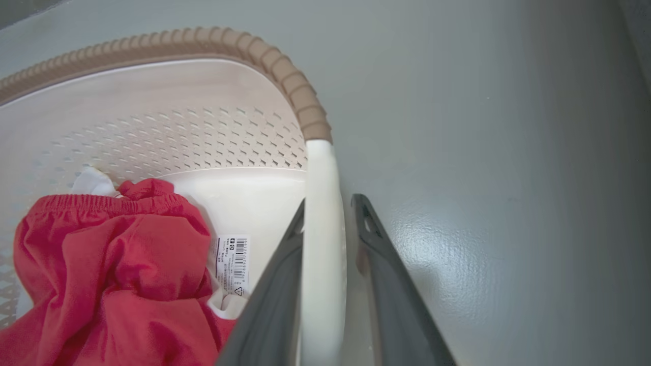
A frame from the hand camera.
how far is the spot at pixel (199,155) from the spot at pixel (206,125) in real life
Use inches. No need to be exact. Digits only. 2
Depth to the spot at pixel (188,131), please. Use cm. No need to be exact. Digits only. 20
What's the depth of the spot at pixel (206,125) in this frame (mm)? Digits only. 193
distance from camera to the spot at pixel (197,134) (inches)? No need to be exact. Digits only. 8
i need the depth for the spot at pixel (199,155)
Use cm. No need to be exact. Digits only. 23
